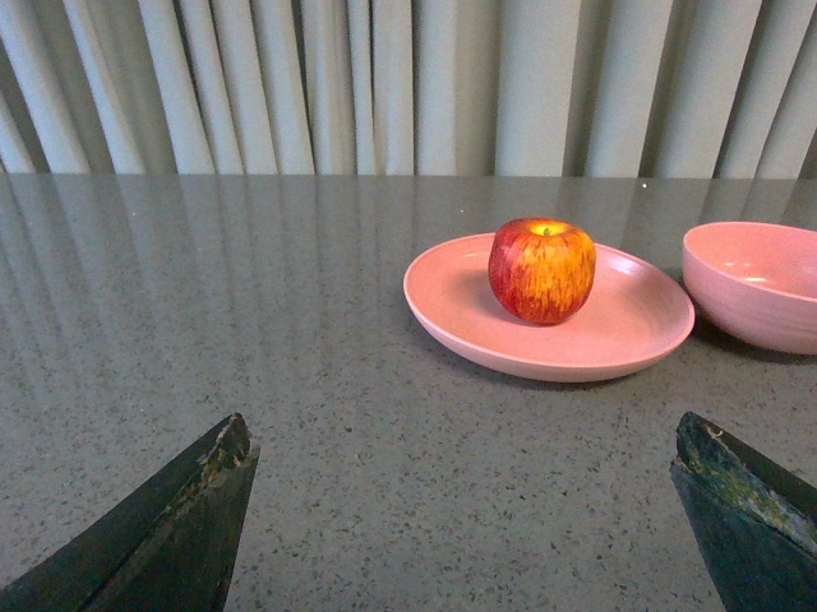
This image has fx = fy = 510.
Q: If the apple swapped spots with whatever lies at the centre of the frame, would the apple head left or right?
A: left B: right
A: A: left
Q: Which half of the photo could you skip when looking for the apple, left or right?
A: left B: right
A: A: left
